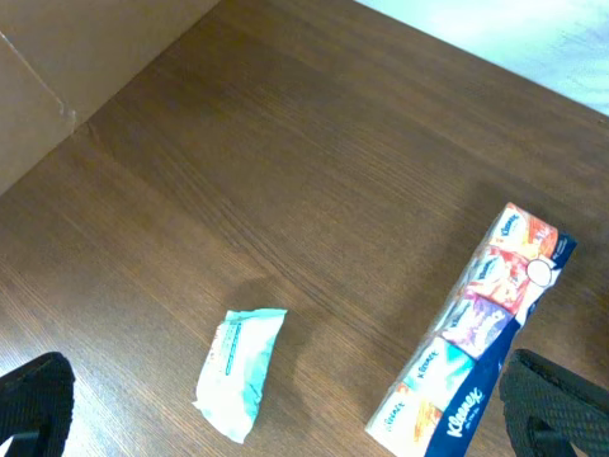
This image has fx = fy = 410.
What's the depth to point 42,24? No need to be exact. 18 inches
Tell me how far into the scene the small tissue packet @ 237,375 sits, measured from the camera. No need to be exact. 15 inches
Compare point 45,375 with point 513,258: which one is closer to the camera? Point 45,375
